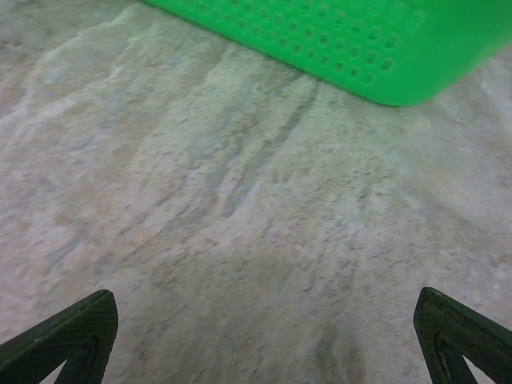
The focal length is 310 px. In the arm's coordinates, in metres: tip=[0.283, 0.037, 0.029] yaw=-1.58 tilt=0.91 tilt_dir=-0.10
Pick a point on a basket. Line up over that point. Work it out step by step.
Basket: at (394, 52)
Spot straight below the gripper: (258, 313)
Offset right in the image ≈ 0.050 m
Offset up in the image ≈ 0.094 m
Image right, in the arm's axes = (cos(yaw), sin(yaw)) = (cos(-1.58), sin(-1.58)) = (-0.009, -1.000)
Image up, in the arm's axes = (-sin(yaw), cos(yaw)) = (1.000, -0.009)
Move = offset right · image right + offset up · image up = 0.050 · (-0.009, -1.000) + 0.094 · (1.000, -0.009) = (0.094, -0.051) m
Target = tip + move = (0.283, 0.037) + (0.094, -0.051) = (0.377, -0.014) m
Distance to move = √(0.094² + (-0.051)²) = 0.107 m
Already lined up (within 0.02 m)? 0.107 ≥ 0.02, so no
